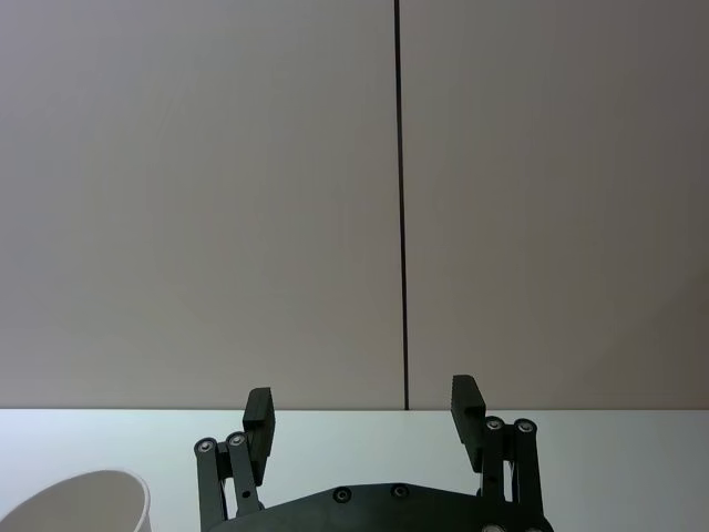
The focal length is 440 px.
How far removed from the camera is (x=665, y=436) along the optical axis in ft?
1.408

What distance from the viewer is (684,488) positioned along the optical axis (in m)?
0.380

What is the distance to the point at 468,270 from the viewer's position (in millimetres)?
428

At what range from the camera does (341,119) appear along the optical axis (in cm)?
38.8

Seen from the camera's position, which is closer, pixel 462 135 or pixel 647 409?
pixel 462 135

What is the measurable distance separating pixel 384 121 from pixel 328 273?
15.6 cm

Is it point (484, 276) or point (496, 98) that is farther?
point (484, 276)

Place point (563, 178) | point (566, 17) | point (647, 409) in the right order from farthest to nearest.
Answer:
point (647, 409) → point (563, 178) → point (566, 17)

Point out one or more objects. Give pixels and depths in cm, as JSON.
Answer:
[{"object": "cup", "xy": [78, 502], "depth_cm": 28.2}]

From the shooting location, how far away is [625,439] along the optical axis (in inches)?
16.86

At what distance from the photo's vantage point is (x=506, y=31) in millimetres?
350

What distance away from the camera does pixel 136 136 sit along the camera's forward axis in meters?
0.411

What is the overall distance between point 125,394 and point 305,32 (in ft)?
1.478

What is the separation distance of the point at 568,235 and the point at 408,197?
154 mm

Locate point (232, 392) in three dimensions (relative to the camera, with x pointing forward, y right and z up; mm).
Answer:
(509, -140, -148)

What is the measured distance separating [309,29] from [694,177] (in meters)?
0.354

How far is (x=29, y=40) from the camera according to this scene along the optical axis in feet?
1.274

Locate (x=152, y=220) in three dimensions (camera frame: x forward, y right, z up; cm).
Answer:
(44.0, -20.2, 4.7)
